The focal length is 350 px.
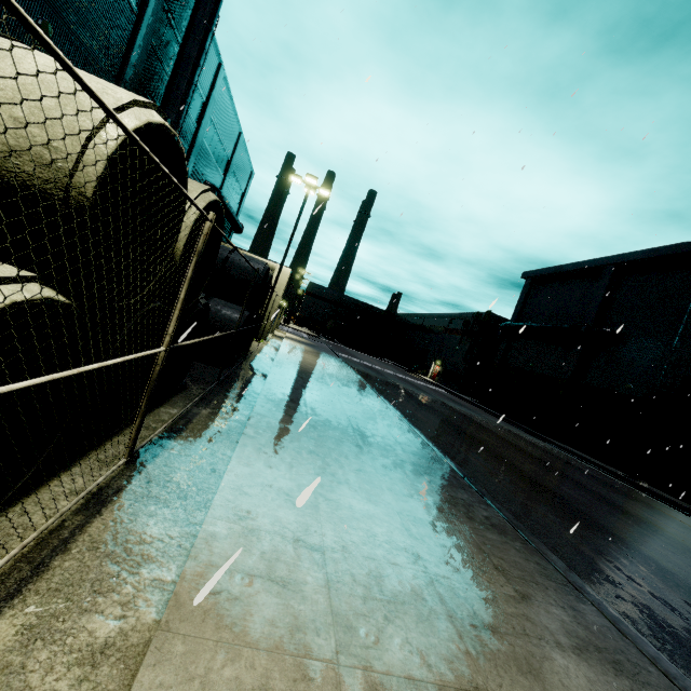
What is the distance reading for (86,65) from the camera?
1174 cm

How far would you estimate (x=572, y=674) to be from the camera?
3.16m

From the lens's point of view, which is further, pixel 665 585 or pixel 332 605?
pixel 665 585

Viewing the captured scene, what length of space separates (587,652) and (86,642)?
14.8 ft

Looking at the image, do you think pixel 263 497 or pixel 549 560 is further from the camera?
pixel 549 560

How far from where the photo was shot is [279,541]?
11.5 feet

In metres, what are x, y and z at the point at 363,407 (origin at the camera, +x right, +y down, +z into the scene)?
(0.62, 2.15, 11.94)

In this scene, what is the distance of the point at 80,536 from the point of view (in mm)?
2898

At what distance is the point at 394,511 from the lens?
200 inches

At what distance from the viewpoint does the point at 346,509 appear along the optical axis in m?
4.62

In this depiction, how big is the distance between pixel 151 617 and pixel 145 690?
0.66 m

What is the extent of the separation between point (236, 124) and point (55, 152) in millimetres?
30839

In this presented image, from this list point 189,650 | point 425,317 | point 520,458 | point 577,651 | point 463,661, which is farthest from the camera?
point 425,317

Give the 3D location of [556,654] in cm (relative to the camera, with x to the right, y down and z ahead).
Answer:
(204, 299, 334)

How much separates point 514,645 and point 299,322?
73.3 metres

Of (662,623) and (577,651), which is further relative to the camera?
(662,623)

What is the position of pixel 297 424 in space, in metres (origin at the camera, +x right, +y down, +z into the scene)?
(-1.03, 1.70, 7.41)

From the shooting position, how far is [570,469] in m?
17.2

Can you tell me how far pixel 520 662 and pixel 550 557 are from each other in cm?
288

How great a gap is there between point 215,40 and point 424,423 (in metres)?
23.3

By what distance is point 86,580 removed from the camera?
255 centimetres

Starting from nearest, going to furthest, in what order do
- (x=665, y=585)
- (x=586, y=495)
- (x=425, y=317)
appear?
(x=665, y=585) < (x=586, y=495) < (x=425, y=317)

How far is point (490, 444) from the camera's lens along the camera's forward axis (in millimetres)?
15773
